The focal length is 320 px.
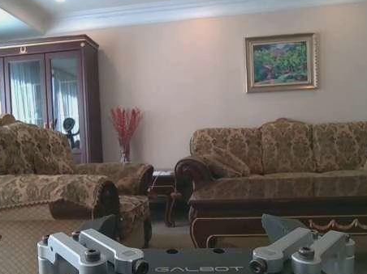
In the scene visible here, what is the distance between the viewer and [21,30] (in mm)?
3848

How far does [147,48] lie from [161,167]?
1.440m

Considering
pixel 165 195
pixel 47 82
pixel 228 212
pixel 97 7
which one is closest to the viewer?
pixel 228 212

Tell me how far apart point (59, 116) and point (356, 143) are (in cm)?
316.6

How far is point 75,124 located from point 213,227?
241.3 cm

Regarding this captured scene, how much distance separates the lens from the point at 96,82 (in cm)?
379.8

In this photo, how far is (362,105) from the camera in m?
3.578

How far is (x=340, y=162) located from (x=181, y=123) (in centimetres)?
174.2

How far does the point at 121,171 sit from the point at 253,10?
2.523 meters

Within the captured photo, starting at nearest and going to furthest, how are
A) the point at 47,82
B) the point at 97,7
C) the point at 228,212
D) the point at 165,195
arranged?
the point at 228,212, the point at 165,195, the point at 47,82, the point at 97,7

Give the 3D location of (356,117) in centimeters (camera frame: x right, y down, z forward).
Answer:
(190.5, -21.3, 358.1)

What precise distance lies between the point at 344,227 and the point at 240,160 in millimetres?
1489

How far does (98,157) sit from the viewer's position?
376.2cm

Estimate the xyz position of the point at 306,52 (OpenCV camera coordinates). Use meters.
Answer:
(1.370, -0.951, 3.645)

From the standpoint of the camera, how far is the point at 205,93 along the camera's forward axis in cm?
377.3

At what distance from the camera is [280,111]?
144.83 inches

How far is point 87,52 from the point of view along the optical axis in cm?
358.2

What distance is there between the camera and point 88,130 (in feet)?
11.559

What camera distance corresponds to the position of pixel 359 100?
3.583m

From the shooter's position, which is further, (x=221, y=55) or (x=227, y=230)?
(x=221, y=55)

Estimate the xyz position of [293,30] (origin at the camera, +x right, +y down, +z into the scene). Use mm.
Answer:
(1237, -1208, 3683)

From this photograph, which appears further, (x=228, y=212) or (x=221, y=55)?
(x=221, y=55)

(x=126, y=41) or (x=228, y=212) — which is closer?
(x=228, y=212)
